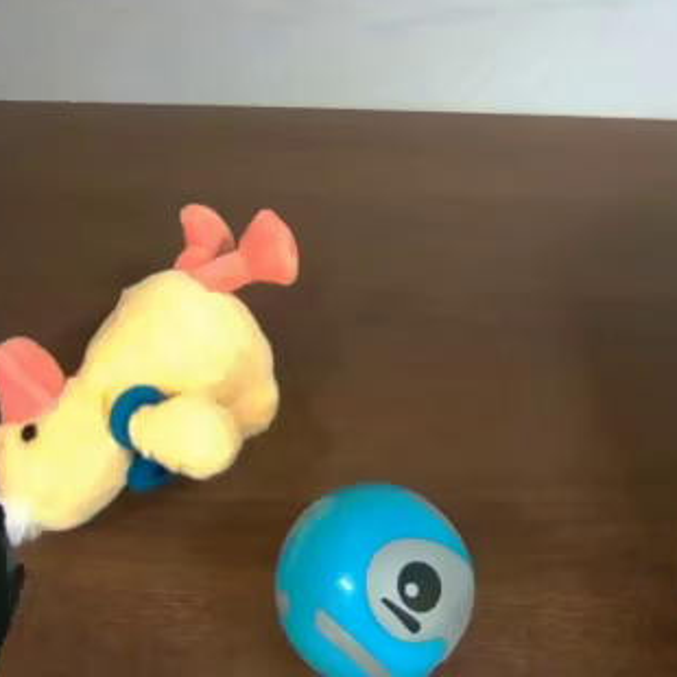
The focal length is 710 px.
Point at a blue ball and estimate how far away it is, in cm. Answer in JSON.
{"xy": [372, 588], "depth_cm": 18.6}
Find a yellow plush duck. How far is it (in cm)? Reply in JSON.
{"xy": [169, 396], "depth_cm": 25.9}
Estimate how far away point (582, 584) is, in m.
0.25
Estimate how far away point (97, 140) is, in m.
0.54
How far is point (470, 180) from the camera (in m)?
0.50
